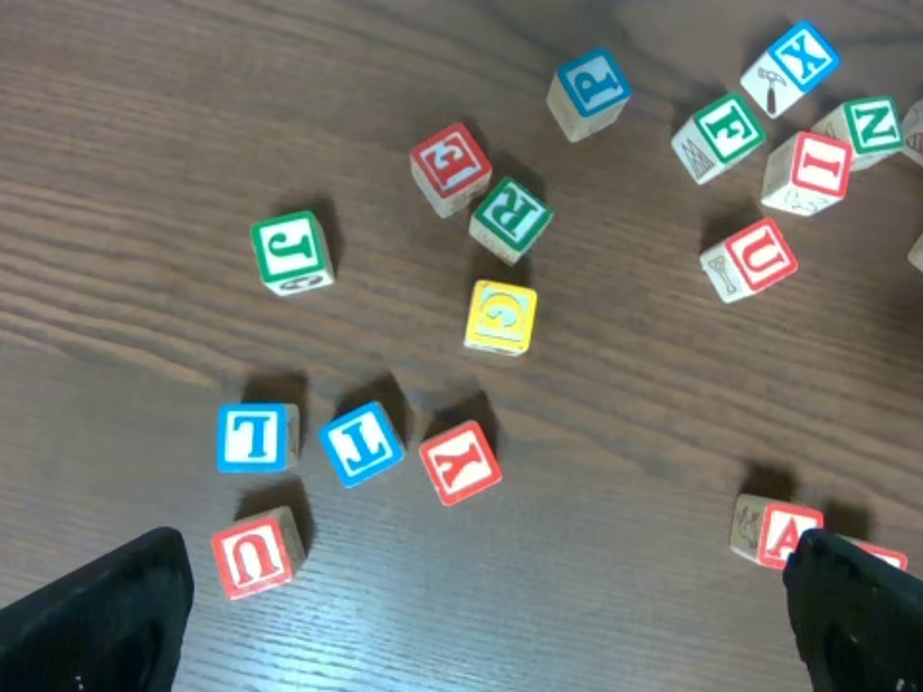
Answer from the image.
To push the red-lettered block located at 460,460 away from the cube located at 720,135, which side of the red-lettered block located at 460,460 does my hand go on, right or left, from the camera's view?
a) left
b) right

b) right

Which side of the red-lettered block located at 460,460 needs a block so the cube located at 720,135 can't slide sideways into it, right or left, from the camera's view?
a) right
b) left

a) right

